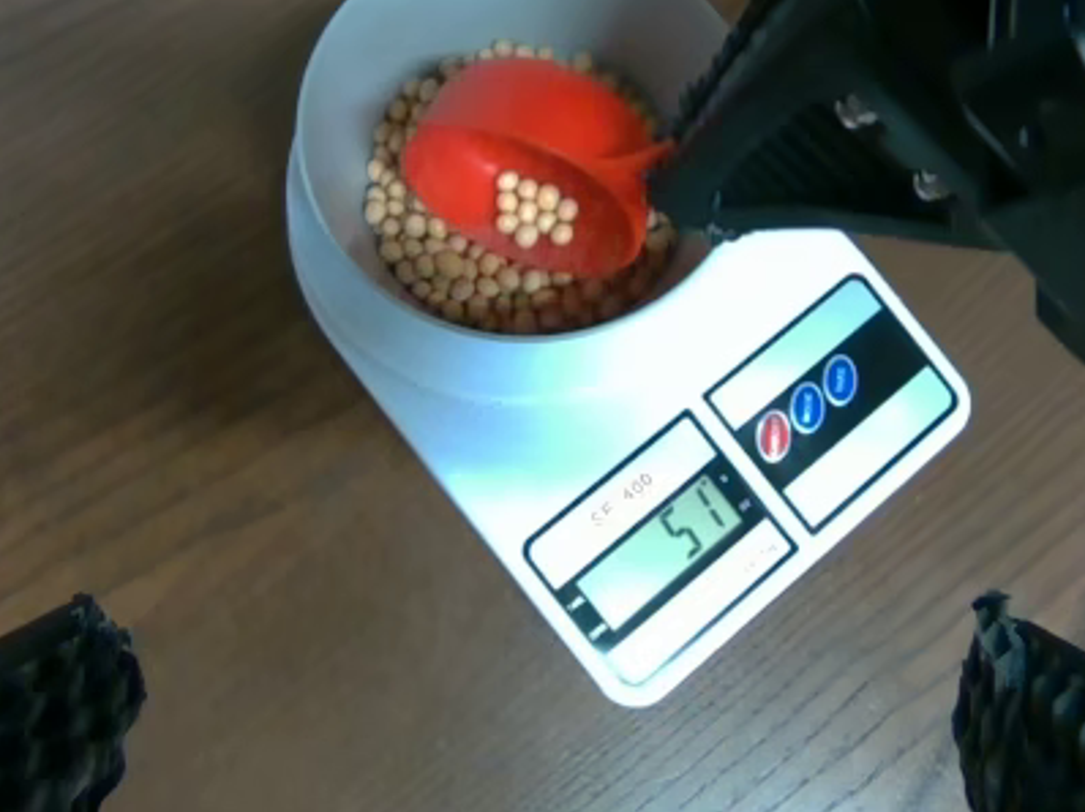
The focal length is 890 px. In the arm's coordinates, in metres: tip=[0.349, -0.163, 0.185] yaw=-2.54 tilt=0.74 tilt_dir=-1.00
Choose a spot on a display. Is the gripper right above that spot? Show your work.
Display: at (696, 521)
Going straight down, the gripper lands at: (531, 630)
Error right in the image ≈ 0.049 m
Error up in the image ≈ 0.033 m
Image right, in the arm's axes = (cos(yaw), sin(yaw)) = (cos(-2.54), sin(-2.54)) = (-0.824, -0.566)
Image up, in the arm's axes = (-sin(yaw), cos(yaw)) = (0.566, -0.824)
Move = error right × image right + error up × image up = 0.049 × (-0.824, -0.566) + 0.033 × (0.566, -0.824) = (-0.022, -0.055) m
New position = tip + move = (0.349, -0.163) + (-0.022, -0.055) = (0.327, -0.218) m
Distance to move = √((-0.022)² + (-0.055)²) = 0.059 m
Lined up (within 0.02 m)? 0.059 ≥ 0.02, so no
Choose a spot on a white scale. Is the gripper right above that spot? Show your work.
White scale: at (661, 450)
Going straight down, the gripper lands at: (531, 630)
Error right in the image ≈ 0.038 m
Error up in the image ≈ 0.054 m
Image right, in the arm's axes = (cos(yaw), sin(yaw)) = (cos(-2.54), sin(-2.54)) = (-0.824, -0.566)
Image up, in the arm's axes = (-sin(yaw), cos(yaw)) = (0.566, -0.824)
Move = error right × image right + error up × image up = 0.038 × (-0.824, -0.566) + 0.054 × (0.566, -0.824) = (-0.001, -0.066) m
New position = tip + move = (0.349, -0.163) + (-0.001, -0.066) = (0.348, -0.229) m
Distance to move = √((-0.001)² + (-0.066)²) = 0.066 m
Lined up (within 0.02 m)? 0.066 ≥ 0.02, so no
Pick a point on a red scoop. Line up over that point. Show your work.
Red scoop: at (527, 118)
Going straight down, the gripper lands at: (531, 630)
Error right in the image ≈ -0.005 m
Error up in the image ≈ 0.113 m
Image right, in the arm's axes = (cos(yaw), sin(yaw)) = (cos(-2.54), sin(-2.54)) = (-0.824, -0.566)
Image up, in the arm's axes = (-sin(yaw), cos(yaw)) = (0.566, -0.824)
Move = error right × image right + error up × image up = -0.005 × (-0.824, -0.566) + 0.113 × (0.566, -0.824) = (0.068, -0.090) m
New position = tip + move = (0.349, -0.163) + (0.068, -0.090) = (0.417, -0.253) m
Distance to move = √(0.068² + (-0.090)²) = 0.113 m
Already lined up (within 0.02 m)? 0.113 ≥ 0.02, so no
